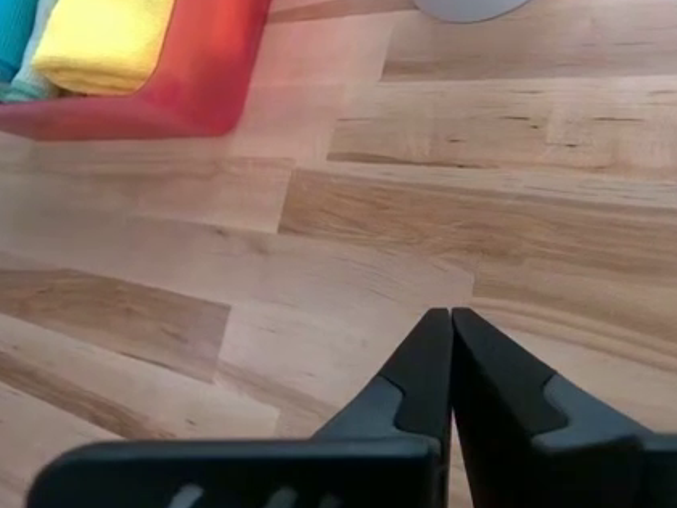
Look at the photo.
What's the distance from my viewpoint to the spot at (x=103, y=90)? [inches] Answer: 13.4 in
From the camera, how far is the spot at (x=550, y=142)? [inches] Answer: 8.8 in
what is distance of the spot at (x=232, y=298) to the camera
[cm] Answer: 30.5 cm
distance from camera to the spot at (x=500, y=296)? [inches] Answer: 8.7 in
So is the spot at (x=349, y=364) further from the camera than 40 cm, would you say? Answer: no
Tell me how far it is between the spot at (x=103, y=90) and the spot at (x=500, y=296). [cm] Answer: 27.3 cm
